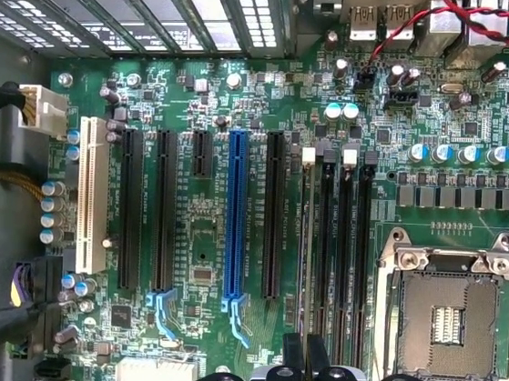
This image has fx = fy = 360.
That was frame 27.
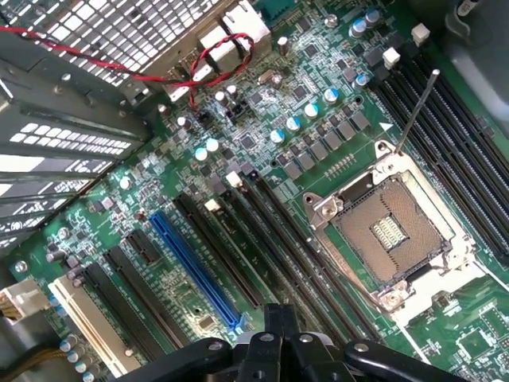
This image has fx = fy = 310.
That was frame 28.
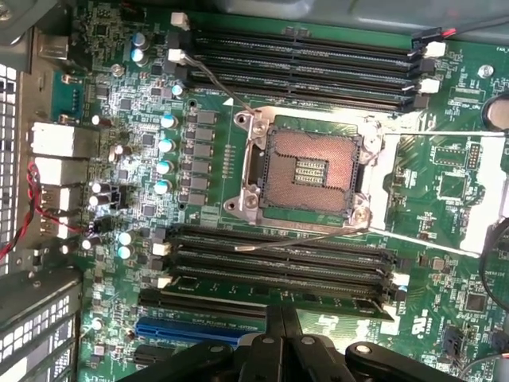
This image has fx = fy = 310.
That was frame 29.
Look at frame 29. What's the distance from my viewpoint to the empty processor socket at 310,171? 20.1 centimeters
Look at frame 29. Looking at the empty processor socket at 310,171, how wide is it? 5.9 centimeters
